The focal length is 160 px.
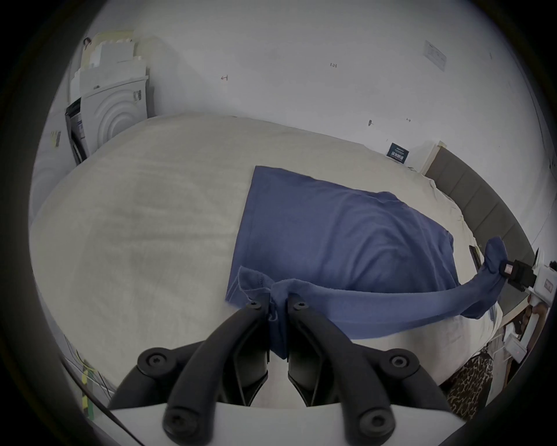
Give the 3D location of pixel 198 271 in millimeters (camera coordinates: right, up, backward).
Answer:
(-113, -68, -209)

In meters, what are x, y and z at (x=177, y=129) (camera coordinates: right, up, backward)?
(-0.459, 0.429, -0.573)

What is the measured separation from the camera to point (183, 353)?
4.7 cm

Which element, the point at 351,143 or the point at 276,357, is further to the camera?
the point at 351,143

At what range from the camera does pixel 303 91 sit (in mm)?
780

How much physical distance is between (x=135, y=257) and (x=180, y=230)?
0.300ft

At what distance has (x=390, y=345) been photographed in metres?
0.175

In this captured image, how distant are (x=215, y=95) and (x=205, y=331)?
1.232 metres

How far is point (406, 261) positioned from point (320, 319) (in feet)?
1.148

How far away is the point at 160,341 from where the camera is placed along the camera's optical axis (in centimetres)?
13.1

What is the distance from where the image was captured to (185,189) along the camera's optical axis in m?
0.314

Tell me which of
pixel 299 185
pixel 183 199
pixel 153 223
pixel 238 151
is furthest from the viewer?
pixel 238 151

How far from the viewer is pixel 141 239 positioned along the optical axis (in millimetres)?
214

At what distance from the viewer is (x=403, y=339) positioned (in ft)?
0.602

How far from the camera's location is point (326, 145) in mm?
705

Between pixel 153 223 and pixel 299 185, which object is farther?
pixel 299 185

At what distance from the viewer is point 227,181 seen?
0.353 m

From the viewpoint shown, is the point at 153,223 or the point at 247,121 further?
the point at 247,121

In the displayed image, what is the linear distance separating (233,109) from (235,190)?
0.901 m

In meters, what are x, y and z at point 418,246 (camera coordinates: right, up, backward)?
(0.354, -0.058, -0.318)

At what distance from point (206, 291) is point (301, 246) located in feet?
0.536

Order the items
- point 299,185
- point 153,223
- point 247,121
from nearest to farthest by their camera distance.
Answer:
point 153,223 < point 299,185 < point 247,121

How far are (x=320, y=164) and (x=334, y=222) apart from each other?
0.268m
